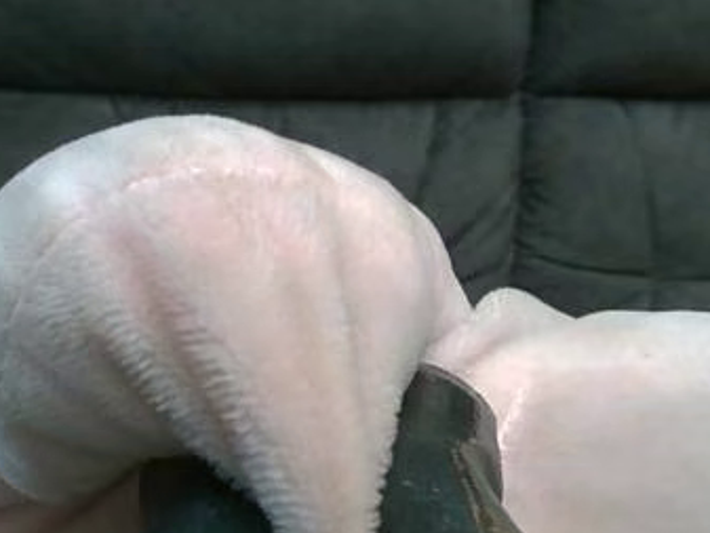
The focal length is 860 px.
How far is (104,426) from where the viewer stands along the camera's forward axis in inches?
2.64

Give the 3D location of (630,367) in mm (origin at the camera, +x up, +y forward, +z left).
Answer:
(-14, 124, -38)

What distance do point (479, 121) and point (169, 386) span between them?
0.857 metres

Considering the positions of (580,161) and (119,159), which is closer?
(119,159)

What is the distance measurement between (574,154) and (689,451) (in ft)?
2.722

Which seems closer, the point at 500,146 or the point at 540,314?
the point at 540,314

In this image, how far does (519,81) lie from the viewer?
0.907 metres

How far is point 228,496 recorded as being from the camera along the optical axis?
62mm

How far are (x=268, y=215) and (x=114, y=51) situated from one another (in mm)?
768

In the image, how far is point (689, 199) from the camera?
3.054ft

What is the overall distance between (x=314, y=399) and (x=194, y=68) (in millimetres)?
777

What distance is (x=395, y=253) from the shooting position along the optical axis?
78 mm

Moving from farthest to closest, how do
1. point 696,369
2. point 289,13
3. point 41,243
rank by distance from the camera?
point 289,13
point 696,369
point 41,243

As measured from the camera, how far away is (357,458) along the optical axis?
0.062m

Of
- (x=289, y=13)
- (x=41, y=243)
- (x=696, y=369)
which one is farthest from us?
(x=289, y=13)

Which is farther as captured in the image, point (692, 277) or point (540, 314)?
point (692, 277)

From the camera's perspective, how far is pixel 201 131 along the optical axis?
74mm

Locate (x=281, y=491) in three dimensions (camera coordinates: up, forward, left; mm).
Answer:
(-16, 59, 5)

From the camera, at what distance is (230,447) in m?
0.060

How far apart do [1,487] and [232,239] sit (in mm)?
53

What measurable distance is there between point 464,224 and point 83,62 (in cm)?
39.9

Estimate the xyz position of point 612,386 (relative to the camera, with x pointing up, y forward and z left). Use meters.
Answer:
(-0.016, 0.119, -0.034)

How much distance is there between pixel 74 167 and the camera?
7.3cm
